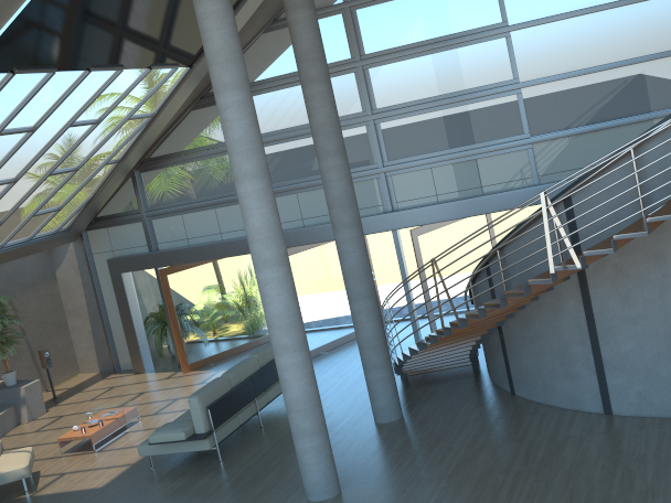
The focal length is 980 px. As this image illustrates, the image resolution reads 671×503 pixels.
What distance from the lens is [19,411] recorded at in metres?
17.1

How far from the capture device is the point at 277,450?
1245cm

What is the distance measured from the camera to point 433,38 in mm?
15452

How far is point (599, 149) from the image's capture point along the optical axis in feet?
49.4

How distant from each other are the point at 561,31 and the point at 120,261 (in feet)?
30.0

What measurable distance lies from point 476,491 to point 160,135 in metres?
10.2

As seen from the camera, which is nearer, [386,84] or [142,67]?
[142,67]

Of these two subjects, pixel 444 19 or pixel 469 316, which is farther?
pixel 444 19

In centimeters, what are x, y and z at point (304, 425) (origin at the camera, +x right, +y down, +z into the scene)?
(-33, 182, 1033)

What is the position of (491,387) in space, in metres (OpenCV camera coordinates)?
(2.09, 1.82, 13.03)

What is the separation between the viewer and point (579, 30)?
14.8 meters

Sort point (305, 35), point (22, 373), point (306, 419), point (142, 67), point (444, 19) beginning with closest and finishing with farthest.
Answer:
point (306, 419), point (305, 35), point (142, 67), point (444, 19), point (22, 373)

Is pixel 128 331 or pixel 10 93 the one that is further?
pixel 128 331

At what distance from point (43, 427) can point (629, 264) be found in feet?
34.1

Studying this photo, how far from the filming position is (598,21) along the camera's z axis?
14.7 metres

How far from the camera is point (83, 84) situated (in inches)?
524

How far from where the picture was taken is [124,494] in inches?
476

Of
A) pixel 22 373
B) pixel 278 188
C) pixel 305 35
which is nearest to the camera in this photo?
pixel 305 35

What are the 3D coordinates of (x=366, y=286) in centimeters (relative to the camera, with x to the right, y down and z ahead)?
(40, 44, 1236)

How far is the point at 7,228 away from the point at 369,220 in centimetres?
596

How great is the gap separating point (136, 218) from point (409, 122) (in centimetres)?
581

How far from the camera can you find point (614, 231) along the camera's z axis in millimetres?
10380

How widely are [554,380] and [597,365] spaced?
2.48ft
